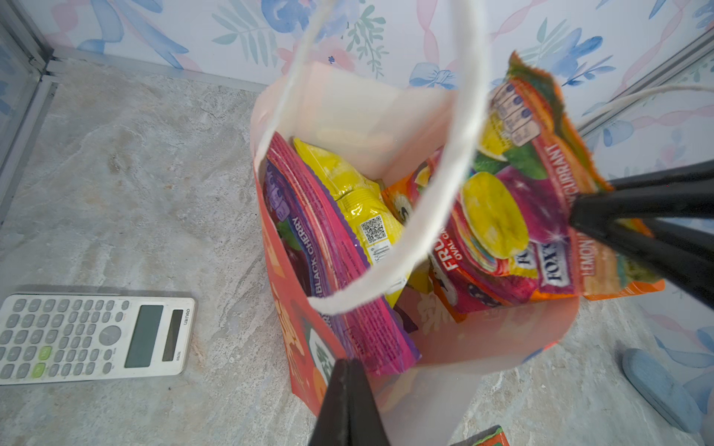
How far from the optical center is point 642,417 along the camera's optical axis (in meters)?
0.465

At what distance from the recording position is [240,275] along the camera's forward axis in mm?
338

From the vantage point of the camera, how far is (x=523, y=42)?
0.490 m

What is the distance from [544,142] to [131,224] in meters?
0.428

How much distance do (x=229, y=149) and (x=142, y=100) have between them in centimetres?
14.3

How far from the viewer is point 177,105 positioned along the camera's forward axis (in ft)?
1.311

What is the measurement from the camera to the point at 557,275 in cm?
14.2

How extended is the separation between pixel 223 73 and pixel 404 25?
1.097 feet

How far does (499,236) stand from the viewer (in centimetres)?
15.5

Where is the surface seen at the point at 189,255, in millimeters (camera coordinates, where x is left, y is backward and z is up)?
(212, -329, -32)

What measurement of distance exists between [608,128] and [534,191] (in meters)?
0.841

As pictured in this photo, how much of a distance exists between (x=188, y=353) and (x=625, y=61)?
3.182 feet

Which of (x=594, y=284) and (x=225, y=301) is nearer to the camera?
(x=594, y=284)

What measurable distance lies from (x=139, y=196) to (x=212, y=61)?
261 mm

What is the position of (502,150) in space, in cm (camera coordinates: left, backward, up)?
(-8.8, -14.5, 4.2)

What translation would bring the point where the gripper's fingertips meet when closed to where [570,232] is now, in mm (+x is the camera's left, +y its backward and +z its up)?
(-117, -38, 49)

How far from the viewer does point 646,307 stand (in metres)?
0.584

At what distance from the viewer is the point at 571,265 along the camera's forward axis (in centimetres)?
13.7

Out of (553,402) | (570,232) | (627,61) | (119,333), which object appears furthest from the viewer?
(627,61)

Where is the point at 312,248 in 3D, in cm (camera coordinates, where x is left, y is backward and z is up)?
(2.0, -12.7, -0.9)

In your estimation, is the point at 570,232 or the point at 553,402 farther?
the point at 553,402

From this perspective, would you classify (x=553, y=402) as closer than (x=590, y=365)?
Yes

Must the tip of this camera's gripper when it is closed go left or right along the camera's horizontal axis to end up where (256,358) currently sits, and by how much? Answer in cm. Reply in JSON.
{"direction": "left", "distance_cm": 11.7}

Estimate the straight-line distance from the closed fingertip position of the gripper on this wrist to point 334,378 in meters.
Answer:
0.015

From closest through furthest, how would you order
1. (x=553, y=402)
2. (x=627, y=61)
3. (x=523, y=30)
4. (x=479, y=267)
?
1. (x=479, y=267)
2. (x=553, y=402)
3. (x=523, y=30)
4. (x=627, y=61)

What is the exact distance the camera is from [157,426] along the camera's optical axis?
261 mm

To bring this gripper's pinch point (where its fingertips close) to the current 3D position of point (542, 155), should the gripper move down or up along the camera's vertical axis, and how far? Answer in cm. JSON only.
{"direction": "up", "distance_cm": 8.7}
